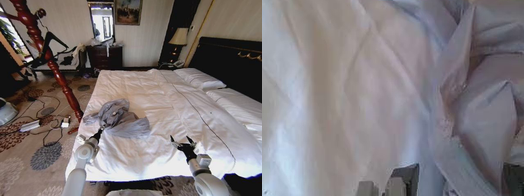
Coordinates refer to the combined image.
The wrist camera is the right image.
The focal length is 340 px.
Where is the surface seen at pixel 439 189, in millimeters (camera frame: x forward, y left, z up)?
(266, -37, -72)

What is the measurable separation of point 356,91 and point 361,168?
0.053 metres

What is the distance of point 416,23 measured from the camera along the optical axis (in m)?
0.324

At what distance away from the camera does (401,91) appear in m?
0.275

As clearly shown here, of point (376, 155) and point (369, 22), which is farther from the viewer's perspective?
point (369, 22)

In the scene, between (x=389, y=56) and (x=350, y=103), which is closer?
(x=350, y=103)

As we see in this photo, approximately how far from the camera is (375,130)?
0.245 metres

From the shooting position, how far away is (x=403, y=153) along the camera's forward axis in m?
0.261

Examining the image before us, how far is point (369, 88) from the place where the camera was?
25.1 cm

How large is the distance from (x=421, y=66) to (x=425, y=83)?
15 millimetres

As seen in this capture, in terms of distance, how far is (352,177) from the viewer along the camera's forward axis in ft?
0.727

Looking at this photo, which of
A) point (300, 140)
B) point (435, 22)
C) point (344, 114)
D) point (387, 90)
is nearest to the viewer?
point (300, 140)

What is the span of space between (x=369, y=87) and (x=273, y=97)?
0.236 ft

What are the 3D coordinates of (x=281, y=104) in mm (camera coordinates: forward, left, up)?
(201, 61, -3)

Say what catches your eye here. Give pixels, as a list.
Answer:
- shirt (512,85)

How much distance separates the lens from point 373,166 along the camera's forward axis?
23.6 cm

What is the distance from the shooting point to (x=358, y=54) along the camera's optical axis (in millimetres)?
254

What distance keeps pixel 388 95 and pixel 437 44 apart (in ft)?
0.337
